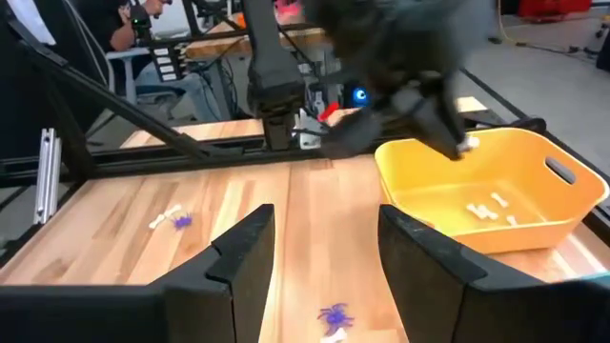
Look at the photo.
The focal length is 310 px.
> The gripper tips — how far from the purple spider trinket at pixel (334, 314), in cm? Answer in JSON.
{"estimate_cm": 22.5}
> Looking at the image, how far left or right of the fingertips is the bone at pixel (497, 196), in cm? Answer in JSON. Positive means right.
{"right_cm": 24.0}
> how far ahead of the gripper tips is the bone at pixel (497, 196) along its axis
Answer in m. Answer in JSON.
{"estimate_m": 0.263}
